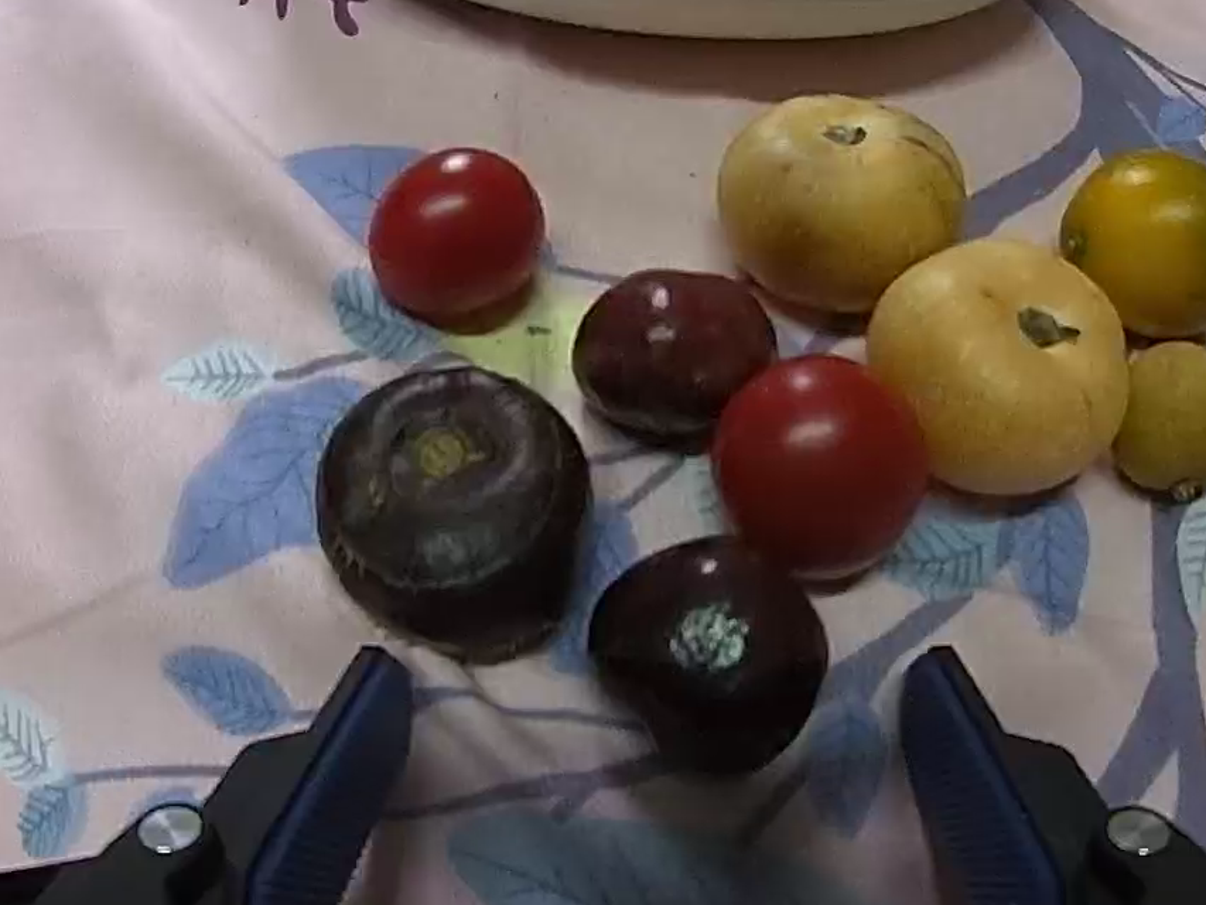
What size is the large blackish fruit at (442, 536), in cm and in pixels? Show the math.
Actual size ≈ 4.0 cm
Endpoints: (421, 641), (477, 370)
Size in the image = sqrt((477 - 421)^2 + (641 - 370)^2) = 277 px
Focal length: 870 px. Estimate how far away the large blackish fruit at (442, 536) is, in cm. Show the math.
Depth = focal length * actual size / size in the image = 870 * 4.0 / 277 = 12.6 cm
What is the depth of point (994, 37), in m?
0.22
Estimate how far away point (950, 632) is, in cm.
12.7
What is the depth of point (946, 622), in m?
0.13
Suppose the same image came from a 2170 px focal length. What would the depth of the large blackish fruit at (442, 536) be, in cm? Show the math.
Depth = focal length * actual size / size in the image = 2170 * 4.0 / 277 = 31.3 cm
